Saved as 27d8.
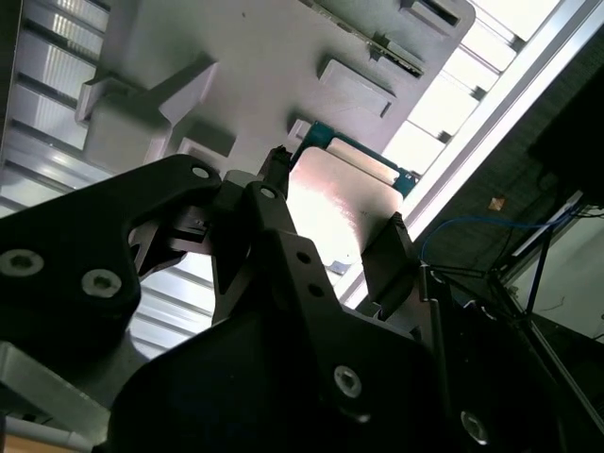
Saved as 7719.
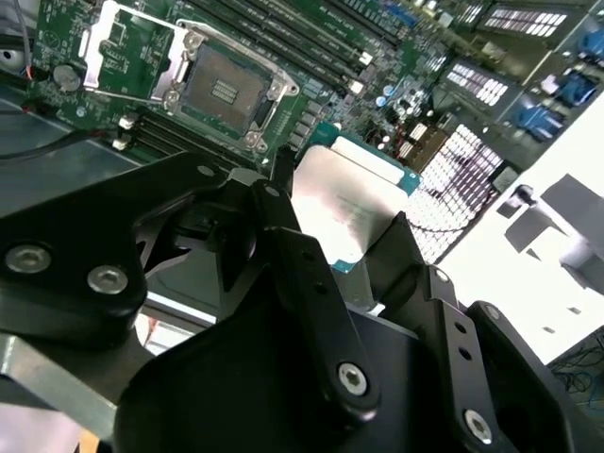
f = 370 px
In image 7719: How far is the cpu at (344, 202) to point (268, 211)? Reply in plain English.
Best guess: 5.0 centimeters.
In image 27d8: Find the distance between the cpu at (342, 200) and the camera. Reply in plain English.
Estimated at 14.5 centimeters.
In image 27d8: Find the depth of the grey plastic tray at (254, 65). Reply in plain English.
It's about 26.4 centimeters away.
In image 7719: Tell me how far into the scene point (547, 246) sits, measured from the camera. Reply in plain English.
Close to 38.4 centimeters.
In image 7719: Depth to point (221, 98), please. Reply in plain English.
29.9 centimeters.
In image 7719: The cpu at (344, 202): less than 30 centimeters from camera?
yep
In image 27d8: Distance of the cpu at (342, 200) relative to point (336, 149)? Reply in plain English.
About 2.0 centimeters, straight-line.
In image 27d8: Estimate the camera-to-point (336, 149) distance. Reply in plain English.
About 14.3 centimeters.
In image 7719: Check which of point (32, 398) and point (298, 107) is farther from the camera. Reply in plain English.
Point (298, 107) sits farther back.
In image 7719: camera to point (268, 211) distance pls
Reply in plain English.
10.1 centimeters, roughly.
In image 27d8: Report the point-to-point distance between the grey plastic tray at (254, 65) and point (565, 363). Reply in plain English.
Around 186.3 centimeters, point to point.
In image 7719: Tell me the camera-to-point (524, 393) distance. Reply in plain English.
It's 9.0 centimeters away.
